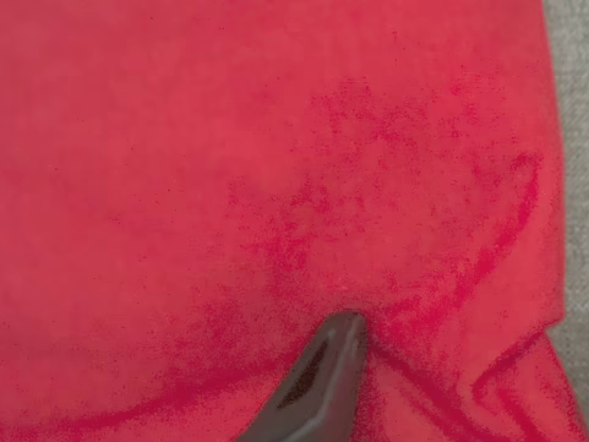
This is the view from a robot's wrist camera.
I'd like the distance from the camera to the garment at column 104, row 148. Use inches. Estimated at 4.9 in.
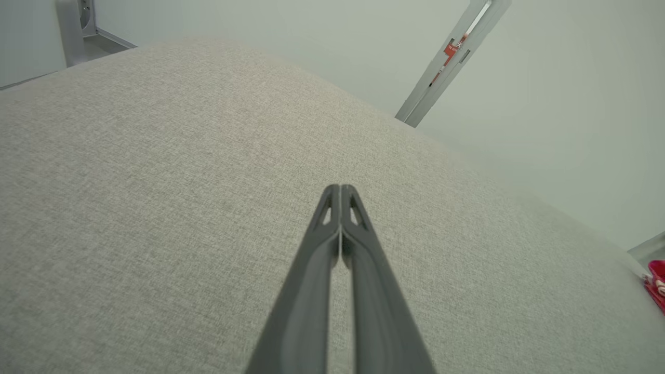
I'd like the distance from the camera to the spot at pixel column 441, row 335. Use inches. Estimated at 7.2 in.
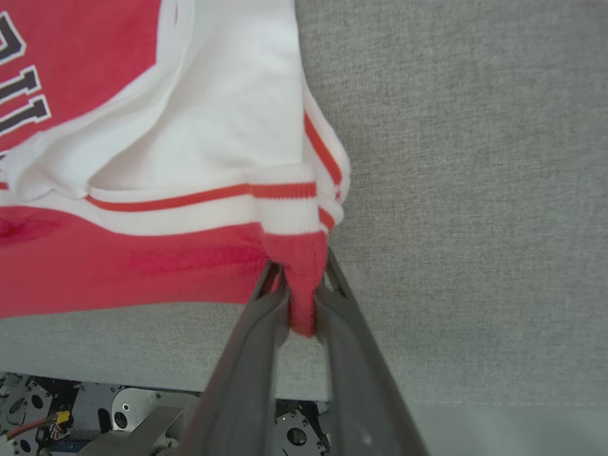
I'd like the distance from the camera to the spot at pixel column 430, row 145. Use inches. Estimated at 5.0 in.
